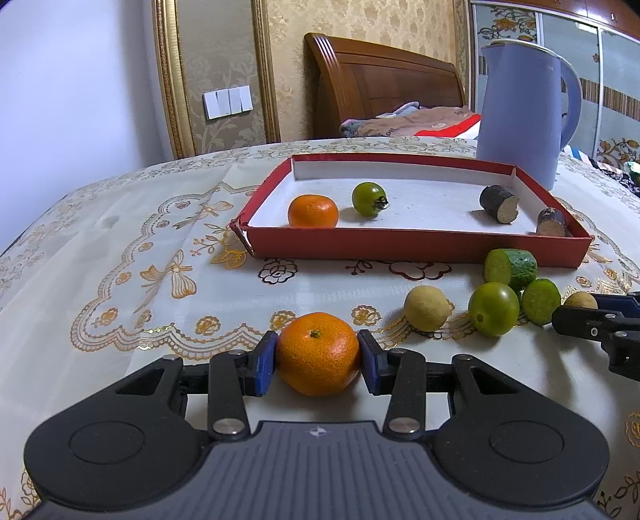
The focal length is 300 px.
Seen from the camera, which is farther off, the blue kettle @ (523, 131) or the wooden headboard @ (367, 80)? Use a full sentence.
Of the blue kettle @ (523, 131) and the wooden headboard @ (367, 80), the one sitting further away is the wooden headboard.
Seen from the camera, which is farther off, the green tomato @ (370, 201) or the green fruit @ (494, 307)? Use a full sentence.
Of the green tomato @ (370, 201) and the green fruit @ (494, 307), the one sitting further away is the green tomato.
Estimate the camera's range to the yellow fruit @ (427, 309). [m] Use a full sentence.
The yellow fruit @ (427, 309) appears at a camera distance of 0.166 metres.
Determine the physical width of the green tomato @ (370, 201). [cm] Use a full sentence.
From the image, the width of the green tomato @ (370, 201) is estimated at 3.4 centimetres.
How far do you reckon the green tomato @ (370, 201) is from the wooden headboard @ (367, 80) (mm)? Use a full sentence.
The segment joining the green tomato @ (370, 201) and the wooden headboard @ (367, 80) has a length of 1244 millimetres.
